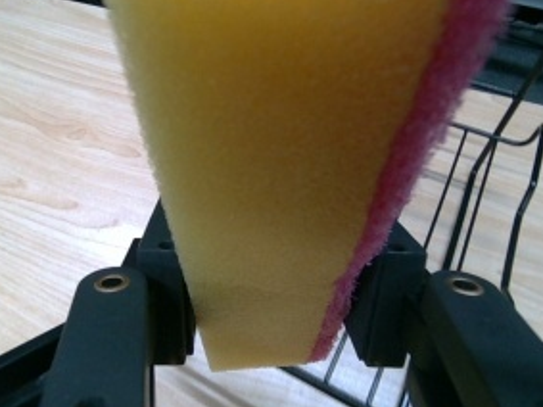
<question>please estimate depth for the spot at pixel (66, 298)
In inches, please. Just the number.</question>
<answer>8.7</answer>
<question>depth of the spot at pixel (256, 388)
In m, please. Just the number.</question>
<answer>0.198</answer>
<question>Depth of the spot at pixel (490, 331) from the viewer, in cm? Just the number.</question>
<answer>6.4</answer>
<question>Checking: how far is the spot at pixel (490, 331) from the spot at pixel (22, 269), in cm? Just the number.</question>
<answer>24.6</answer>
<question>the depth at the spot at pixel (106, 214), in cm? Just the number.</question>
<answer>26.0</answer>
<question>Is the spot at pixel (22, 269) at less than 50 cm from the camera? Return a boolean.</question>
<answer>true</answer>
